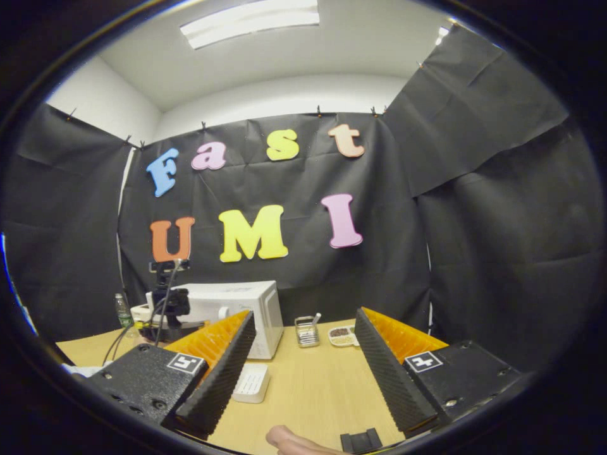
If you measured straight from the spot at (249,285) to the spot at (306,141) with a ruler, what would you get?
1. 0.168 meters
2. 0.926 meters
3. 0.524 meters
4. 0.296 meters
2. 0.926 meters
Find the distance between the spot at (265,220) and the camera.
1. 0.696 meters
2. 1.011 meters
2. 1.011 meters
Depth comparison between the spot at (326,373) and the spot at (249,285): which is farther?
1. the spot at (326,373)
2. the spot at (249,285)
2. the spot at (249,285)
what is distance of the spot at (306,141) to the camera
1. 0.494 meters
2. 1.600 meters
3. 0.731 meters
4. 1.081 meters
4. 1.081 meters
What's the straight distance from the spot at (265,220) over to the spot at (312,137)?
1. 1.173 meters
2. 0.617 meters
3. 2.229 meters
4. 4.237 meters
2. 0.617 meters
